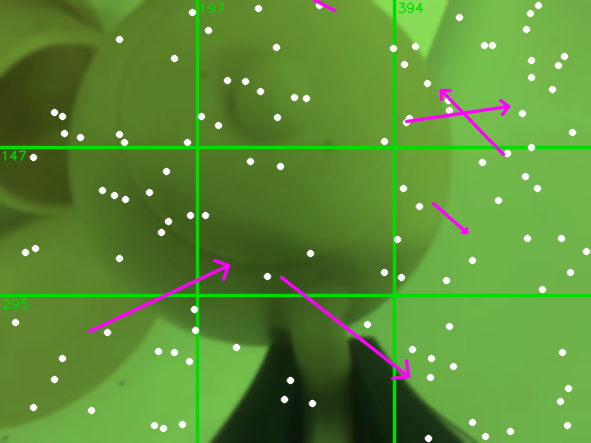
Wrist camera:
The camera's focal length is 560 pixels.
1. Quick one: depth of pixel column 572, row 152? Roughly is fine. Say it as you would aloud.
Forty-two centimetres
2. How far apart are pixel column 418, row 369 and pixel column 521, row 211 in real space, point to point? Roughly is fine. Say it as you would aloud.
Eighteen centimetres
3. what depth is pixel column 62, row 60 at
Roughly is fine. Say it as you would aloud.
Eighteen centimetres
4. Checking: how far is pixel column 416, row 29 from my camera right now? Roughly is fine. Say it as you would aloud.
Forty-two centimetres
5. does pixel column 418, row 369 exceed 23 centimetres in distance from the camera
Yes
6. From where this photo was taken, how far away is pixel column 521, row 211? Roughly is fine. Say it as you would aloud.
Forty-five centimetres
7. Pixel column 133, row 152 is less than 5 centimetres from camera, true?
No
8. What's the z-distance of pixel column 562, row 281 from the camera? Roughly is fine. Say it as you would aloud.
Forty-four centimetres
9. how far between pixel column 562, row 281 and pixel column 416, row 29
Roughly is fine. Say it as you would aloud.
Twenty-two centimetres
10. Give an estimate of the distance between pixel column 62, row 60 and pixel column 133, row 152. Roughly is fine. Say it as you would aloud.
Eight centimetres
